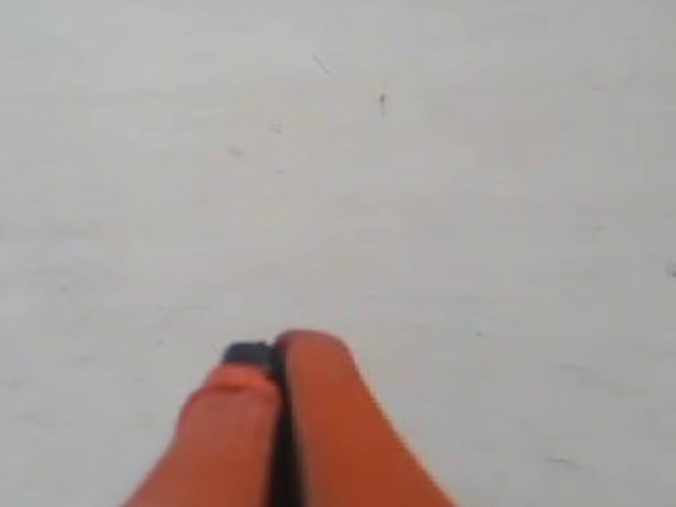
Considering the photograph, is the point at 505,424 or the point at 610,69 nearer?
the point at 505,424

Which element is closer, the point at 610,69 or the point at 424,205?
the point at 424,205

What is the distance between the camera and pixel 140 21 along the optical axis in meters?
0.632

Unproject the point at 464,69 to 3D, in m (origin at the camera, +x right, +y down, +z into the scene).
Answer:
(0.066, -0.096, 0.535)

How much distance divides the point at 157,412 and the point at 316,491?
0.946 feet

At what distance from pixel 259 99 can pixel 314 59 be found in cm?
4.8

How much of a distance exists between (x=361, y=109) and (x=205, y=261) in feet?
0.434

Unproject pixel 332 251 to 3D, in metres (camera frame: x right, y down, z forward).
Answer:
(-0.002, -0.001, 0.428)

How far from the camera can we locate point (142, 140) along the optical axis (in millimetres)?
518

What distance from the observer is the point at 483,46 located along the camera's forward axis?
1.808 feet

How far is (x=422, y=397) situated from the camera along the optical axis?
360 mm

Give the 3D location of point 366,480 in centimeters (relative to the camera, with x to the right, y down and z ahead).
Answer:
(0.2, 1.9, 8.8)

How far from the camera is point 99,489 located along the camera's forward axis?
1.128ft

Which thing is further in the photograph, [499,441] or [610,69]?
[610,69]

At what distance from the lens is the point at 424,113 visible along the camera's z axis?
50.5cm

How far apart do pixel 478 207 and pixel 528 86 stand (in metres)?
0.103

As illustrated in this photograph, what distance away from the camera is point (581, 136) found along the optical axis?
1.550 ft

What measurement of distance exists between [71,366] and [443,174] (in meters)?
0.181

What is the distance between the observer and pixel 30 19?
25.83 inches

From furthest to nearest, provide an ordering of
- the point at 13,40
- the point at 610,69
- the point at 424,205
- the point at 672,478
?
the point at 13,40, the point at 610,69, the point at 424,205, the point at 672,478

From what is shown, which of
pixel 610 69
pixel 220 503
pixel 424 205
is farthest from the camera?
pixel 610 69

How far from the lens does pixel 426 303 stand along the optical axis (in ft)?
1.302

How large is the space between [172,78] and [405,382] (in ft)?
0.895
